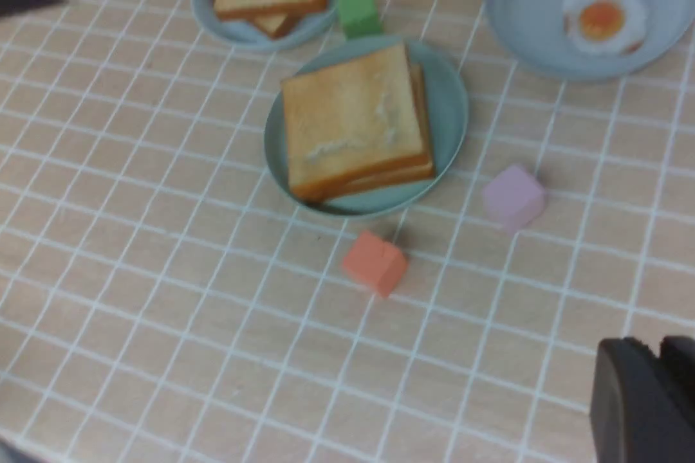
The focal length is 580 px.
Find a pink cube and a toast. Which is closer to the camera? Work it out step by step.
Pink cube: pixel (513, 191), depth ~ 44.8 cm
Toast: pixel (351, 114), depth ~ 49.3 cm
Compare the depths: 44.8 < 49.3
Answer: pink cube
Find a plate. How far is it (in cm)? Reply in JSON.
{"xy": [367, 204], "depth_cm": 50.6}
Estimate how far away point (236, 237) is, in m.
0.52
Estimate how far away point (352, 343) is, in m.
0.46
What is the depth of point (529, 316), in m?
0.44
